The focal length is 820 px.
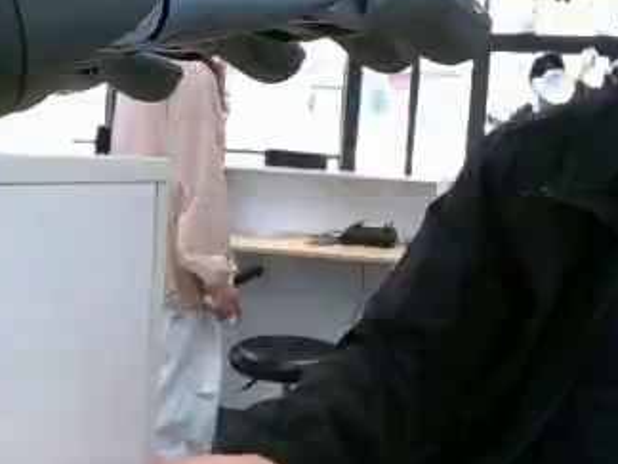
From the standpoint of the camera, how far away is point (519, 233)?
2.382ft

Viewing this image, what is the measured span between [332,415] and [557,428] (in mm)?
216

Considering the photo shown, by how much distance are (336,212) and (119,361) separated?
7.662ft

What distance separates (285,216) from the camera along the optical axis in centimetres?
289.7

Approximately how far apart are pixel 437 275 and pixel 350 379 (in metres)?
0.126

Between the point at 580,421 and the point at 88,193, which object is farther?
the point at 580,421

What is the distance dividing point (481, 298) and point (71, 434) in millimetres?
397

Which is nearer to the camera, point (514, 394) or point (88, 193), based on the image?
point (88, 193)

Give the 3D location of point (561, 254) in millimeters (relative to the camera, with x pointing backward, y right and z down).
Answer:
(-714, 218, 20)

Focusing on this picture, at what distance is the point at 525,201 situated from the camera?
72.6cm

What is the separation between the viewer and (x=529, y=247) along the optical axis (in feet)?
2.374

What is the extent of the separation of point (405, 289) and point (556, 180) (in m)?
0.164

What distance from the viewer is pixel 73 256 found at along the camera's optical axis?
0.460 metres

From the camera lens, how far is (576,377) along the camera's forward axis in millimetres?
713

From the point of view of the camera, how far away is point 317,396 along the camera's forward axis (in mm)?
677

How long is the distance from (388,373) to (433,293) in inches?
3.30

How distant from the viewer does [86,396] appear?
488 millimetres

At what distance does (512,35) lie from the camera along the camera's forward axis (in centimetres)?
549.7

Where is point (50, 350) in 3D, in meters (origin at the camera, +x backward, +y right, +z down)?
(-0.444, -0.142, 0.065)

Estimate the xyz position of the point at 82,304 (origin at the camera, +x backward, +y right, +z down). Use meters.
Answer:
(-0.474, -0.133, 0.043)
